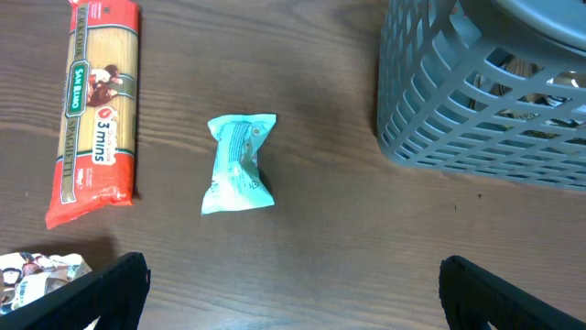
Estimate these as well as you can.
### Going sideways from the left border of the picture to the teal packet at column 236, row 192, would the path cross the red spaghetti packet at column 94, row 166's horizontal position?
yes

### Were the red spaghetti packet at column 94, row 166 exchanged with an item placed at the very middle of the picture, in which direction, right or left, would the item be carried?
left

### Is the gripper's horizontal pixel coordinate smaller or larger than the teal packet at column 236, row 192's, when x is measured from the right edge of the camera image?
smaller

